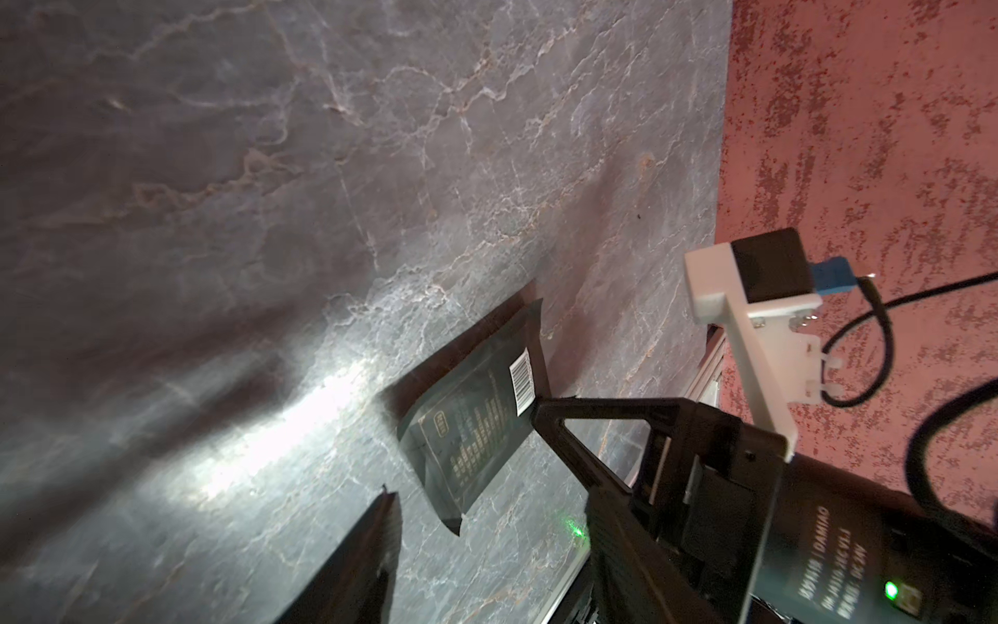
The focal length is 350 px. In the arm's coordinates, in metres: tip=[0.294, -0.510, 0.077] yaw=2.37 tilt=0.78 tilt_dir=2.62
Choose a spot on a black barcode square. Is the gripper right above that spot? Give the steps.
Black barcode square: pixel (521, 373)
Spot straight below the gripper: (388, 413)
Gap right in the image ≈ 0.072 m
Gap up in the image ≈ -0.007 m (measured parallel to the ground, though from here the point appears above the landing spot)
Image right, in the arm's axes = (cos(yaw), sin(yaw)) = (cos(2.37), sin(2.37)) = (-0.717, 0.697)
Image up, in the arm's axes = (-sin(yaw), cos(yaw)) = (-0.697, -0.717)
Move = gap right × image right + gap up × image up = 0.072 × (-0.717, 0.697) + (-0.007) × (-0.697, -0.717) = (-0.047, 0.055) m
Goal = tip + move = (0.294, -0.510) + (-0.047, 0.055) = (0.247, -0.455) m
Distance to move = √((-0.047)² + 0.055²) = 0.072 m
Lined up (within 0.02 m)? 0.072 ≥ 0.02, so no
